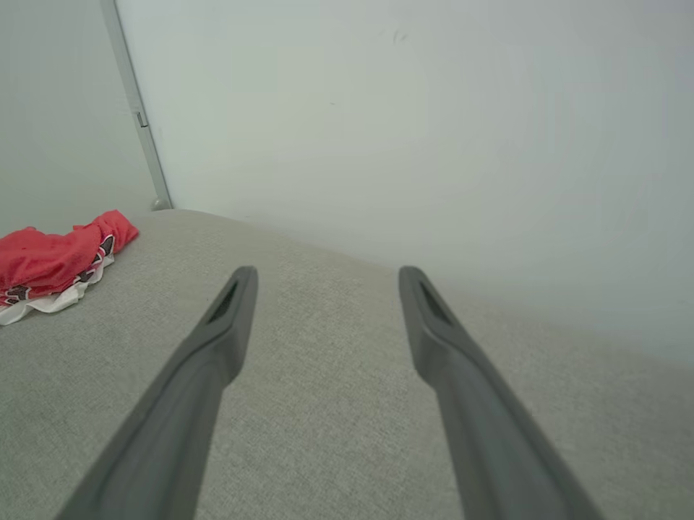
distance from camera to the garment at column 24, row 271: 329 millimeters
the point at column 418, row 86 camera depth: 484 millimeters
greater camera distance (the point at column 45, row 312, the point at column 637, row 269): the point at column 637, row 269
